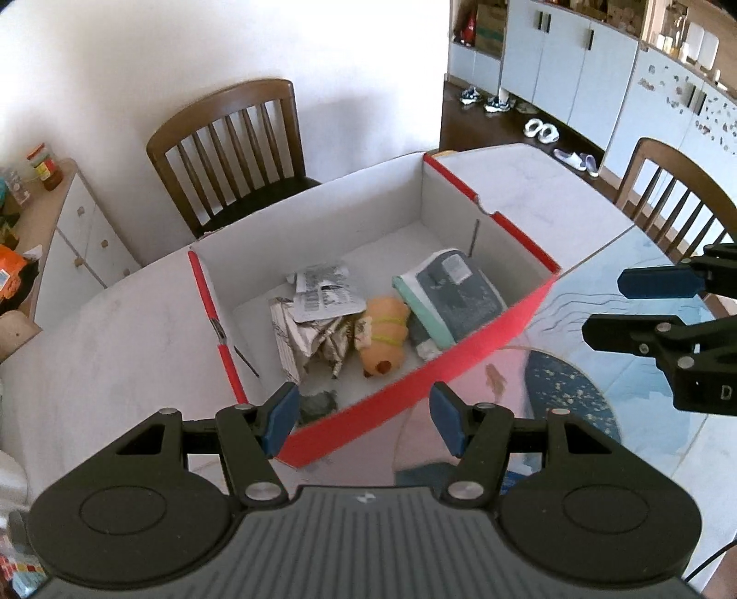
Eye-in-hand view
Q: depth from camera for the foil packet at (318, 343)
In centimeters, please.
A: 30.4 cm.
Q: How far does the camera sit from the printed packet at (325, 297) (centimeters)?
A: 33.5 cm.
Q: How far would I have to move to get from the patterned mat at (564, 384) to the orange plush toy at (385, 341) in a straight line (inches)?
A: 7.8 in.
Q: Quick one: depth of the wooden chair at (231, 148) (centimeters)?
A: 90.6 cm.
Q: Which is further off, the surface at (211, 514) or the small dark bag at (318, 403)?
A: The small dark bag at (318, 403).
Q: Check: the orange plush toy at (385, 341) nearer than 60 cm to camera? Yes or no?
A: Yes.
